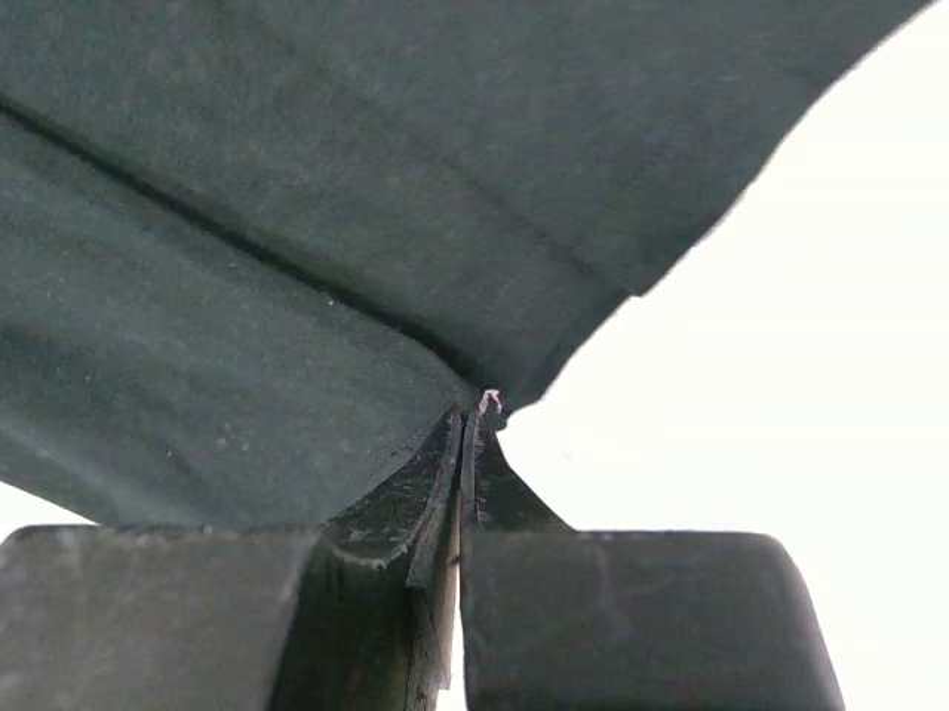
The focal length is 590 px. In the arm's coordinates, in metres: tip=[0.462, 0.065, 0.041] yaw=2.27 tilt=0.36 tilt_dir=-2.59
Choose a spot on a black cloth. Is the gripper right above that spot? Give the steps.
Black cloth: at (298, 222)
Going straight down, the gripper lands at: (464, 383)
Offset right in the image ≈ -0.040 m
Offset up in the image ≈ 0.047 m
Image right, in the arm's axes = (cos(yaw), sin(yaw)) = (cos(2.27), sin(2.27)) = (-0.644, 0.765)
Image up, in the arm's axes = (-sin(yaw), cos(yaw)) = (-0.765, -0.644)
Move = offset right × image right + offset up × image up = -0.040 × (-0.644, 0.765) + 0.047 × (-0.765, -0.644) = (-0.010, -0.061) m
Goal = tip + move = (0.462, 0.065) + (-0.010, -0.061) = (0.452, 0.004) m
Length of the move = √((-0.010)² + (-0.061)²) = 0.062 m
Lined up (within 0.02 m)? 0.062 ≥ 0.02, so no
